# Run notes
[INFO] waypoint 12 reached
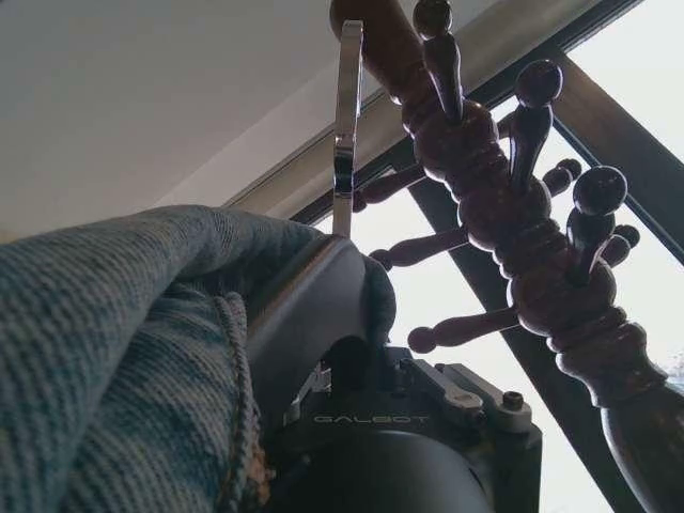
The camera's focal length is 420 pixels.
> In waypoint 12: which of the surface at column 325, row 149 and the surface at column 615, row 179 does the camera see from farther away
The surface at column 325, row 149, by depth.
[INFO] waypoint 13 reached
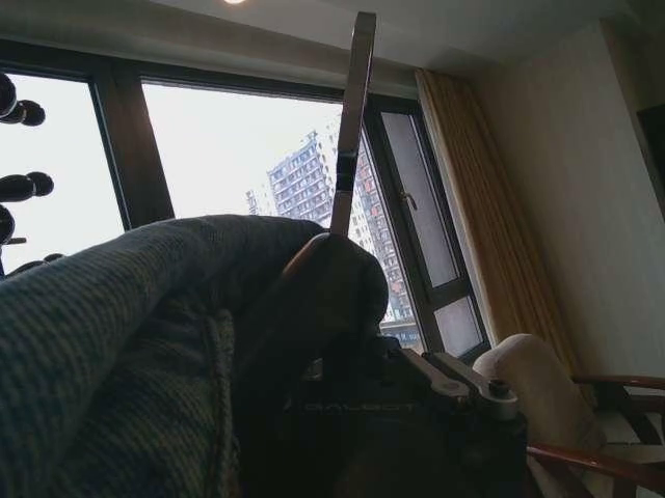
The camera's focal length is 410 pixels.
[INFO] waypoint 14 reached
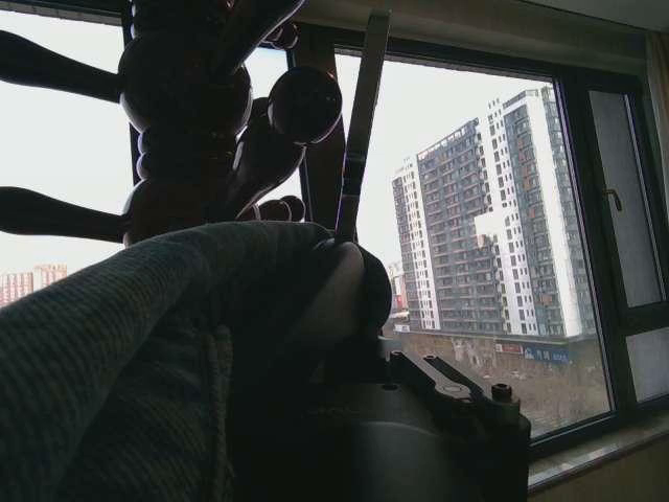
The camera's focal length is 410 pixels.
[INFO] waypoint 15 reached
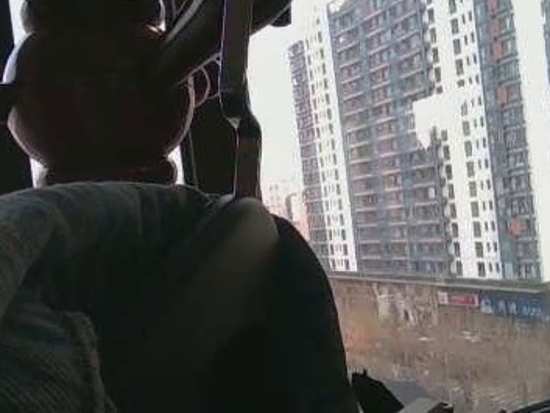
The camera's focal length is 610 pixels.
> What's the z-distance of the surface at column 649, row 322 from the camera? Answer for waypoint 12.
It's 1124 mm away.
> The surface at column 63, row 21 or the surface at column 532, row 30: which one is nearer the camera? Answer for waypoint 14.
That's the surface at column 63, row 21.
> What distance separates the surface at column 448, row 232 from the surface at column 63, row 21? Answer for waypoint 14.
~1487 mm
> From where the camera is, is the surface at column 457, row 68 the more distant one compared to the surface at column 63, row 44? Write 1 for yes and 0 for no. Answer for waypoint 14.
1
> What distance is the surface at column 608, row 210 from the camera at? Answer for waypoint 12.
260 mm or so.
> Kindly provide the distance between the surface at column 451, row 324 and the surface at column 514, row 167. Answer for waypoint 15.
Around 494 mm.
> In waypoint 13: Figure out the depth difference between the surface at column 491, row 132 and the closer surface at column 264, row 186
The gap is 593 mm.
